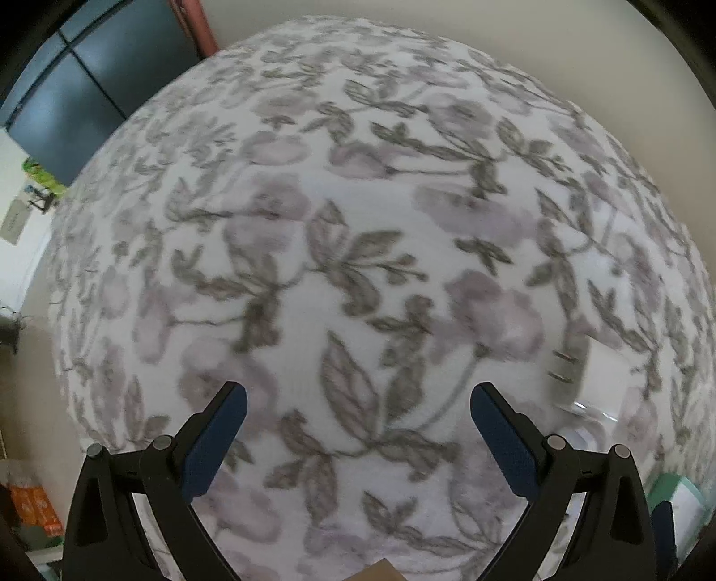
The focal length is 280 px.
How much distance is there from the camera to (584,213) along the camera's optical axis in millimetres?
151

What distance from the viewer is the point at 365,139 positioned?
185 millimetres

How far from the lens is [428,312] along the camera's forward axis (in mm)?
146

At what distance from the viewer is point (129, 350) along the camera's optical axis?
15.9 centimetres

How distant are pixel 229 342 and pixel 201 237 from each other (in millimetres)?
85

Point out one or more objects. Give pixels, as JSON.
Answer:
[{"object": "green-edged box", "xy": [680, 501]}, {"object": "dark cabinet", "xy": [90, 90]}]

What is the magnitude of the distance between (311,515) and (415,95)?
1.105 ft

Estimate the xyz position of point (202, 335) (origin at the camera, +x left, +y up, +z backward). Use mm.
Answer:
(98, -18, -155)

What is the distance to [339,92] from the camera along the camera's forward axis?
0.21m

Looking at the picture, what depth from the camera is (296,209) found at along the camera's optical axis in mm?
168

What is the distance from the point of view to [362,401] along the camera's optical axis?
0.14 m

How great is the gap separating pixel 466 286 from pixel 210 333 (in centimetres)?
15.6

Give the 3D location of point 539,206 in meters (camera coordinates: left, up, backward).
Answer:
(-0.131, 0.073, -0.156)

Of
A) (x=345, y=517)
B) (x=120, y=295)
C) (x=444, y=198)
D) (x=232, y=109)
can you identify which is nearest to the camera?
(x=345, y=517)

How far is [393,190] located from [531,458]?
0.15 metres

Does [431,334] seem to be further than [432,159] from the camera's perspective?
No

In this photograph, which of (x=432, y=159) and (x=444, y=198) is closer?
(x=444, y=198)

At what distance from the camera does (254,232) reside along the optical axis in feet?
0.56
